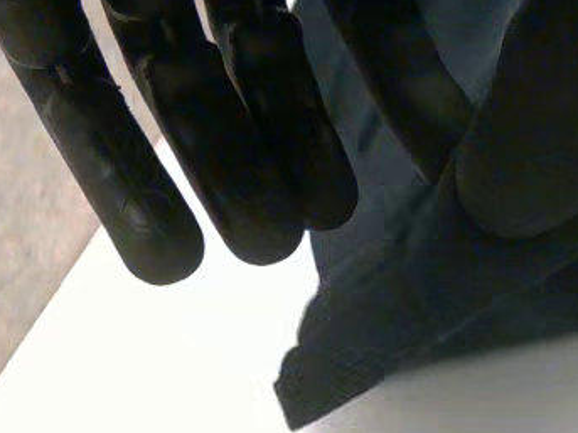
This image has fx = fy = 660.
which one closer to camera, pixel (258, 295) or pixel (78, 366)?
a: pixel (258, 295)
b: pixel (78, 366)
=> a: pixel (258, 295)
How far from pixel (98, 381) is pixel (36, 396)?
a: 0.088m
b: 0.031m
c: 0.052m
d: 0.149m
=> a: 0.088m
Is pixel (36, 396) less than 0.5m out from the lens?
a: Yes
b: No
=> a: Yes
